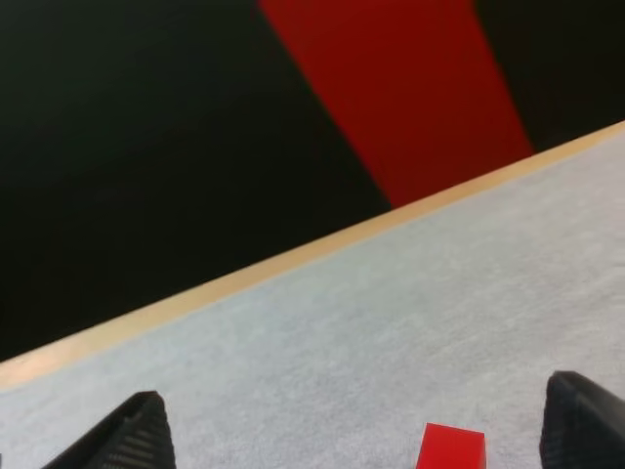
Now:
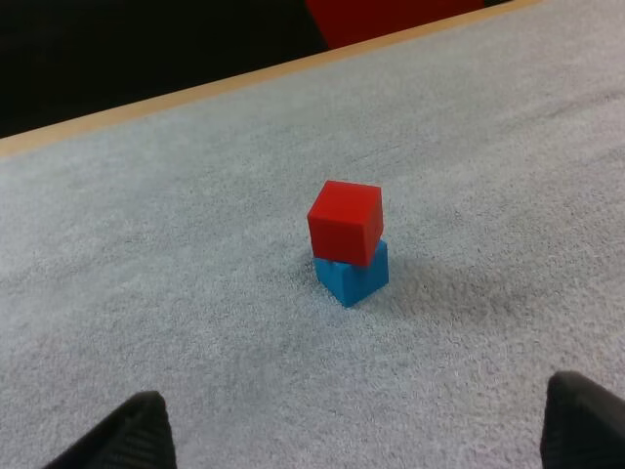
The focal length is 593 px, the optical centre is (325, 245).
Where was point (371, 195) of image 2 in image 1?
[475, 442]
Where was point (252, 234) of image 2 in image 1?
[344, 452]
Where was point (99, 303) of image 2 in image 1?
out of view
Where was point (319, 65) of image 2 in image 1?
[380, 233]
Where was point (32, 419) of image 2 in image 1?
out of view
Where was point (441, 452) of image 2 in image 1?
out of view
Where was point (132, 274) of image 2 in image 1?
out of view
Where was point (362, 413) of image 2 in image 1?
out of view
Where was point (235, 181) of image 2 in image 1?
[318, 381]
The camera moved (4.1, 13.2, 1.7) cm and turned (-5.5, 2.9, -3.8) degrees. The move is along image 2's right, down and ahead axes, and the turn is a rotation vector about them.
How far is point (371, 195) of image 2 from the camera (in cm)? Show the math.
Match in image 1: (475, 442)
Lens distortion: small
Corrected for the turn = (475, 442) rotated by (5.5, -2.9, 3.8) degrees = (429, 387)
Disparity in y = 387 - 195 = 192 px
Pixels from centre = 387 - 245 = 142 px
Depth = (focal length · move down - pixels from centre · move ahead) / disparity = (593 · 13.2 - 142 · 1.7) / 192 = (7827.6 - 241.4) / 192 = 7586.2 / 192 = 39.5 cm
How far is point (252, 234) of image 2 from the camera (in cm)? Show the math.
Match in image 1: (344, 452)
Lens distortion: small
Corrected for the turn = (344, 452) rotated by (5.5, -2.9, 3.8) degrees = (302, 390)
Disparity in y = 390 - 234 = 156 px
Pixels from centre = 390 - 245 = 145 px
Depth = (focal length · move down - pixels from centre · move ahead) / disparity = (593 · 13.2 - 145 · 1.7) / 156 = (7827.6 - 246.5) / 156 = 7581.1 / 156 = 48.6 cm
